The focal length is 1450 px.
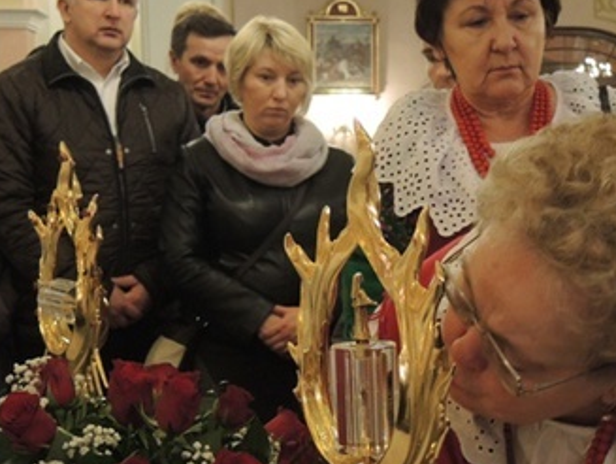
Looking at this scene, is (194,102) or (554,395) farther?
(194,102)

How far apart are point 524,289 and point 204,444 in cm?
41

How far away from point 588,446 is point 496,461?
0.10 meters

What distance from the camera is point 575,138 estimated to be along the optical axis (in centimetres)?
136

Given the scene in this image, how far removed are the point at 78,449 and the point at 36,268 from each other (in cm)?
216

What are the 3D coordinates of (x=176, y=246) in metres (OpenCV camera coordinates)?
(-0.31, 0.03, 3.43)

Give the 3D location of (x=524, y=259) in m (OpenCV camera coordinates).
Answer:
(0.20, 0.02, 1.32)

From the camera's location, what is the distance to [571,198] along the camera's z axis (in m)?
1.31

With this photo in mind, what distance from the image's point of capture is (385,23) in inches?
534

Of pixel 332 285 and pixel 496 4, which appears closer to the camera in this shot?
pixel 332 285

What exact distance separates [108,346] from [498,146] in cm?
158

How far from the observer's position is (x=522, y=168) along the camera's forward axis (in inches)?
53.3

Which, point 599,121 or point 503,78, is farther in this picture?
point 503,78

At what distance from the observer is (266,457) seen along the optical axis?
1550 mm

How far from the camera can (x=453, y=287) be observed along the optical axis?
4.51 feet

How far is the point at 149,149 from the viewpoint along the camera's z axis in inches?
149

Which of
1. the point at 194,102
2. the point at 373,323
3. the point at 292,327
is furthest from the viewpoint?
the point at 194,102

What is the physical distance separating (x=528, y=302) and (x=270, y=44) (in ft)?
7.51

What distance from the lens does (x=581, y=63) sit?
1396 cm

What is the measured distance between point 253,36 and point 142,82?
16.6 inches

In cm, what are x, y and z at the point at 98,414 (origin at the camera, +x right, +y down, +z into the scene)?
(-23, 20, 159)

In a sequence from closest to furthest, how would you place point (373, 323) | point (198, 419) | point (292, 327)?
1. point (373, 323)
2. point (198, 419)
3. point (292, 327)

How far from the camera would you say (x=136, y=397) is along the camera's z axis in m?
1.58
